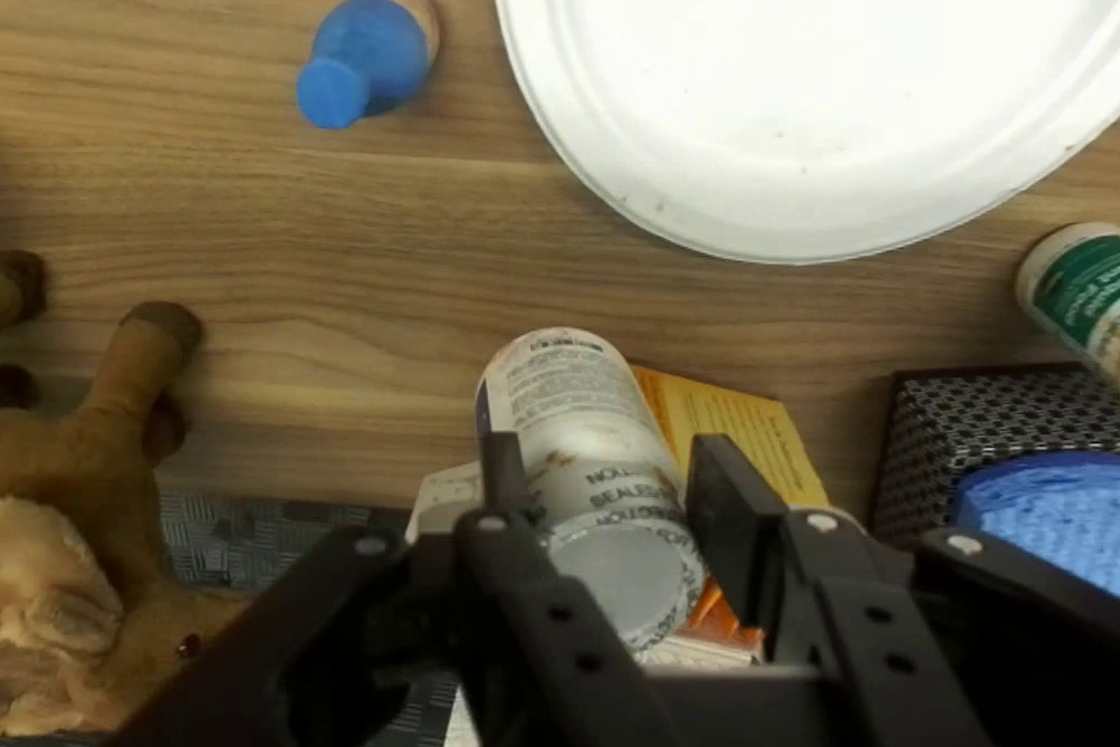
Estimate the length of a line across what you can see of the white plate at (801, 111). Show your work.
True size ≈ 18.8 cm
Edges: (535, 115), (1117, 115)
Size in pixels = 1117 − 535 = 582 px
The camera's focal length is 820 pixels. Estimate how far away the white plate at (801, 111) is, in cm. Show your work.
Depth = focal length × true size / size in pixels = 820 × 18.8 / 582 = 26.5 cm
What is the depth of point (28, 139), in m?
0.320
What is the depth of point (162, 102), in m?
0.309
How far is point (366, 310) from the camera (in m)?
0.346
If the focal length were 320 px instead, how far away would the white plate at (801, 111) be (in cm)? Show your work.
Depth = focal length × true size / size in pixels = 320 × 18.8 / 582 = 10.3 cm
